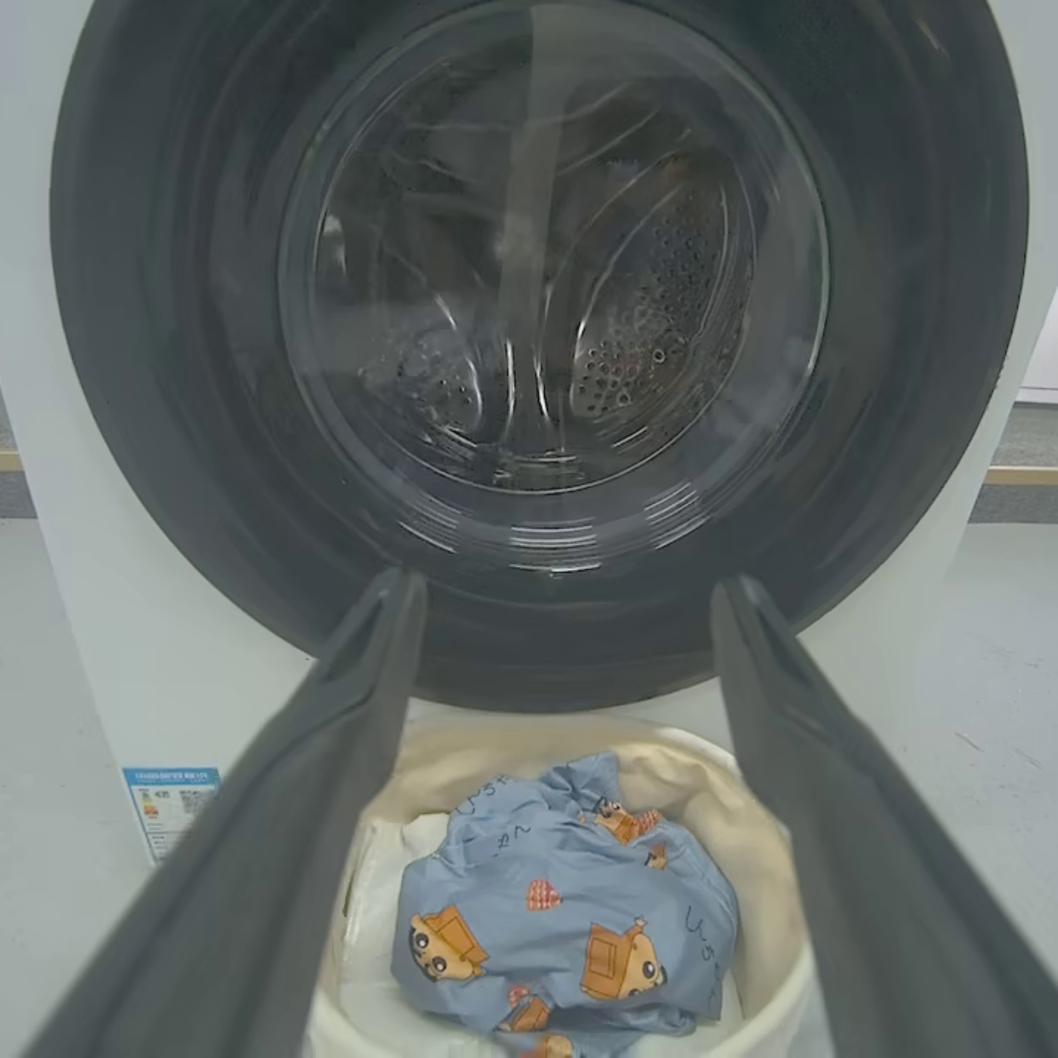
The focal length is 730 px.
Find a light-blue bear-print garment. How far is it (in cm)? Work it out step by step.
Pixel: (567, 920)
Edges: (393, 952), (724, 877)
Span in the image = sqrt((724 - 393)^2 + (952 - 877)^2) = 339 px
True span: about 20.9 cm
Distance = focal length * true span / span in the image = 730 * 20.9 / 339 = 45.0 cm
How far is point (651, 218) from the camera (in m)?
0.405
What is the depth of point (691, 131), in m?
0.373
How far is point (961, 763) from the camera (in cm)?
80.7
